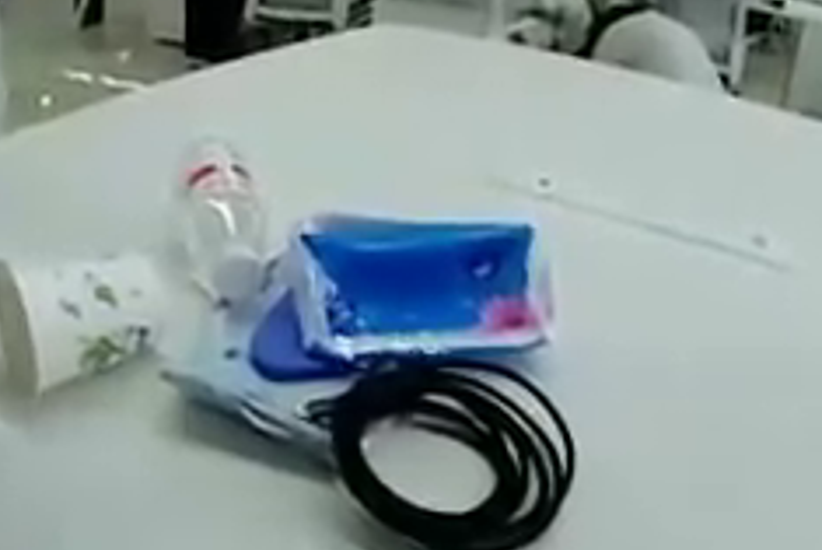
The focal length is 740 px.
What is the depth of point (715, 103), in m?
1.033
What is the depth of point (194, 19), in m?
3.604
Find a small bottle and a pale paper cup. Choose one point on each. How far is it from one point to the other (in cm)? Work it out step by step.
Small bottle: pixel (218, 208), depth ≈ 44.5 cm
Pale paper cup: pixel (78, 320), depth ≈ 33.6 cm
Difference across the image ≈ 7.7 cm
Depth difference = 44.5 − 33.6 = 10.9 cm
Distance = √(difference across the image² + depth difference²) = √(7.7² + 10.9²) = 13.3 cm
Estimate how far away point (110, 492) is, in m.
0.299
